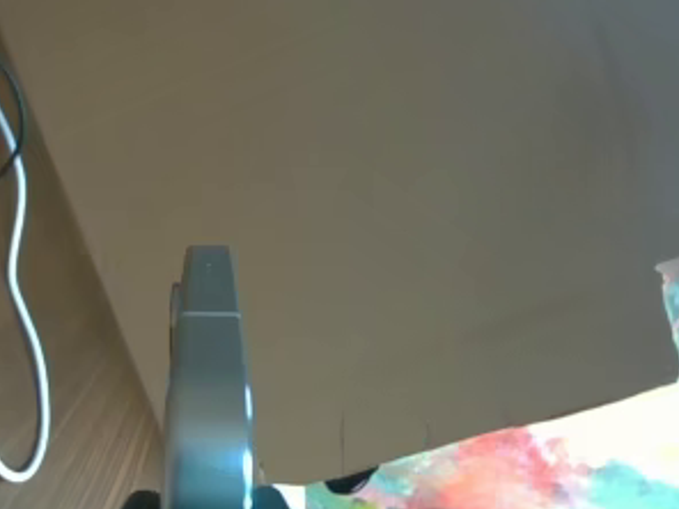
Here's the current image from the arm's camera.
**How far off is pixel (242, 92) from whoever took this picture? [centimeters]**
85.8 cm.

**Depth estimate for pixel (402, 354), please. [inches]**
37.7 in.

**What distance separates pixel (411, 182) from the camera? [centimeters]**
89.5 cm.

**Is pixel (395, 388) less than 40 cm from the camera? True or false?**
False.

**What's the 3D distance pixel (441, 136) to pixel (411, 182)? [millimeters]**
61 mm.

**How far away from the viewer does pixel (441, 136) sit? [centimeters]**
88.2 cm.

